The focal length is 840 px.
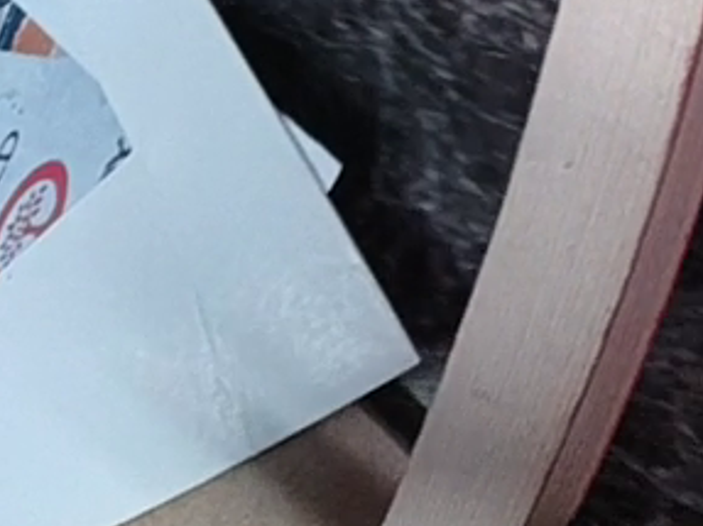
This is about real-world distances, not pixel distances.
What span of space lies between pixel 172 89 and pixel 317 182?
1.14 inches

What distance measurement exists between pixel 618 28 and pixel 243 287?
64 millimetres

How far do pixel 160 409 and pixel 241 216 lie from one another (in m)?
0.04

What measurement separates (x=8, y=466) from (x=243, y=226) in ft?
0.24

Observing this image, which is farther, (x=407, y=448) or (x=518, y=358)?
(x=407, y=448)

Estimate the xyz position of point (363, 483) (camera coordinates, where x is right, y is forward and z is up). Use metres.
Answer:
(0.002, 0.117, -0.031)

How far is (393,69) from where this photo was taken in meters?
0.11

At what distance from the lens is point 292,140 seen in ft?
0.38

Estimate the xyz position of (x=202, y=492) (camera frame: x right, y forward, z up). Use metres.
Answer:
(-0.023, 0.129, -0.037)

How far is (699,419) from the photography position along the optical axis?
3.96 inches

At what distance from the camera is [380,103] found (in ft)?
0.38

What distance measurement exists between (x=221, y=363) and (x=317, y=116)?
40mm

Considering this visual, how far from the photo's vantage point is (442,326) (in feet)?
0.38

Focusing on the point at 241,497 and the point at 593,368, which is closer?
the point at 593,368

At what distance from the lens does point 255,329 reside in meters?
0.12

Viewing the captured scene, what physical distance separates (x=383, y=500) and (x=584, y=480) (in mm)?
29

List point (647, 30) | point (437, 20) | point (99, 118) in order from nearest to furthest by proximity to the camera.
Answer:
1. point (647, 30)
2. point (437, 20)
3. point (99, 118)

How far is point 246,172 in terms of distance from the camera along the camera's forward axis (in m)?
0.12

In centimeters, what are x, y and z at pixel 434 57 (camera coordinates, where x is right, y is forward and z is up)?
(1.2, 11.1, 2.8)

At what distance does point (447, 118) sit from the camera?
0.365ft

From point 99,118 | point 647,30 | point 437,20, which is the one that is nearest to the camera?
point 647,30

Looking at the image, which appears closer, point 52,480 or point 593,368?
point 593,368

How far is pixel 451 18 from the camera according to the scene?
10.9 cm
